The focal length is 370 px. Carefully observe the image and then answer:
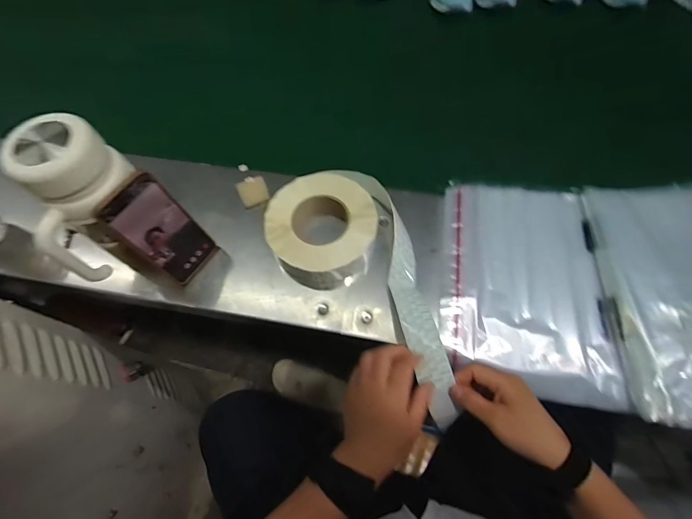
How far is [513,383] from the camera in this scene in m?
0.380

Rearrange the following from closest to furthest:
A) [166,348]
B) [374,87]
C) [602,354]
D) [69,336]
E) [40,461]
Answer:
[602,354]
[40,461]
[69,336]
[374,87]
[166,348]

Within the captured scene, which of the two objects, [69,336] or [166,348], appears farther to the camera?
[166,348]

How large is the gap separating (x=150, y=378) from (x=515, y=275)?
2.460ft

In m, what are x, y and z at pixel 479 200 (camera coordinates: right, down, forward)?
(0.197, -0.087, 0.544)

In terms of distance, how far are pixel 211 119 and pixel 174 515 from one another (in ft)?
3.119

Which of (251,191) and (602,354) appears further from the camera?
(251,191)

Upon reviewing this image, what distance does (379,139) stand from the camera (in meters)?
0.720

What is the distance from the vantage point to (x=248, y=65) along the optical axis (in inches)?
30.20

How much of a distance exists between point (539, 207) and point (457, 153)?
156mm

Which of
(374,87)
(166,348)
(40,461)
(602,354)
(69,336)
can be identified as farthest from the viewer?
(166,348)

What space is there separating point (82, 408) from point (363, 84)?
722 mm

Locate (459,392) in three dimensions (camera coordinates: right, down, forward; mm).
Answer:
(122, 143, 396)

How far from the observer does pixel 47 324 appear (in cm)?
56.0

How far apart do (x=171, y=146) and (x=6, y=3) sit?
321 millimetres

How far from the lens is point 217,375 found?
1.129 m

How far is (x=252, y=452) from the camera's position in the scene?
62.3 cm

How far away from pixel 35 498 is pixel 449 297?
63.5 cm

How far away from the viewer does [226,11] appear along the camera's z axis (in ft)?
2.388

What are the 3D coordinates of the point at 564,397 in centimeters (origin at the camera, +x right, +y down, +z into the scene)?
(26.6, 16.8, 44.7)

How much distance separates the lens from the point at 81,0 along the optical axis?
0.665 metres

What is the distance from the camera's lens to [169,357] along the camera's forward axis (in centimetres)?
111.3
